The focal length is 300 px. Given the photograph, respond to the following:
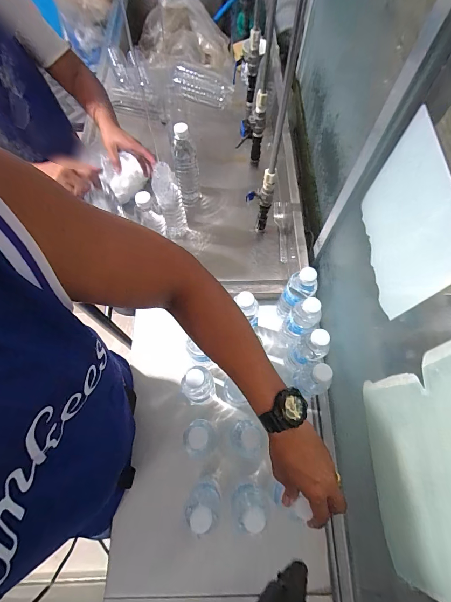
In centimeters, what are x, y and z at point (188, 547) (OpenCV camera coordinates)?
(-7.2, 47.6, 58.7)

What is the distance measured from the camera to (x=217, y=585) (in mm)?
556

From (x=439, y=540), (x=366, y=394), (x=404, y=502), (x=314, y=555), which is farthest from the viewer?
(x=314, y=555)

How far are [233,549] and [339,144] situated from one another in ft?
2.857

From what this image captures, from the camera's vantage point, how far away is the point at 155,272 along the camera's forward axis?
13.71 inches

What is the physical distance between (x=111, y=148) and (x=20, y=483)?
65.1 centimetres

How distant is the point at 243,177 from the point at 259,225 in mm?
285

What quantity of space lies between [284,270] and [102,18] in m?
1.363

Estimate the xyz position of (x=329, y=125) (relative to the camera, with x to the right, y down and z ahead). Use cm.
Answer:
(26.0, -44.0, 75.8)

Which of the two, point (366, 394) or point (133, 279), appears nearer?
point (133, 279)

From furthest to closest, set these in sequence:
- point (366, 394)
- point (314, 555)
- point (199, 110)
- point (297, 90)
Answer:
point (199, 110) > point (297, 90) > point (314, 555) > point (366, 394)

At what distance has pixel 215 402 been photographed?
2.227ft

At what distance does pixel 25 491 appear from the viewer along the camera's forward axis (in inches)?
11.48

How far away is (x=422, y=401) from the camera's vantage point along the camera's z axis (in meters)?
0.344

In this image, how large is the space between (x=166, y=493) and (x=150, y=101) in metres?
1.046

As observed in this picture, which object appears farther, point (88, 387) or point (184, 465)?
point (184, 465)

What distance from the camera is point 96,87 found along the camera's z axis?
28.18 inches

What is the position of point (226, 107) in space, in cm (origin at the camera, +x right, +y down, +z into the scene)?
(0.2, -63.5, 99.4)

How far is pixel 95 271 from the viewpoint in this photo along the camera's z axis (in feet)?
1.073

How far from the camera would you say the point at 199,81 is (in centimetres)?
95.5

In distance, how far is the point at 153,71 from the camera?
996mm

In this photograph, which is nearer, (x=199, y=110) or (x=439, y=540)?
(x=439, y=540)

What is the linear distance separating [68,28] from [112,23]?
0.196 metres
